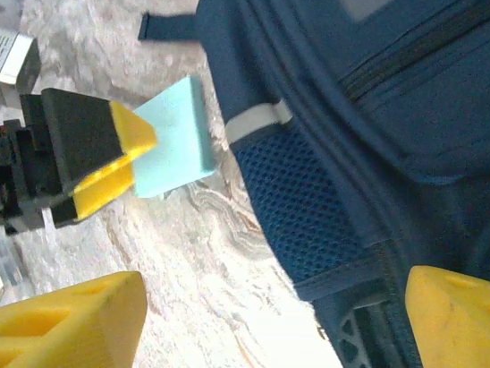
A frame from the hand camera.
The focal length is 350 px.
Input: If the student bag at <450, 109> were knocked straight sideways toward the closer of the photo's left and right edges, which edge would it head for, right or left?
Output: Right.
Input: To put the student bag at <450, 109> dead centre, is aiming the camera a bit more to the left the correct fix?
Output: No.
Input: Sweeping your eyes across from the right edge, would the zip at <432, 38> be seen before or after the midpoint?
Output: Before.
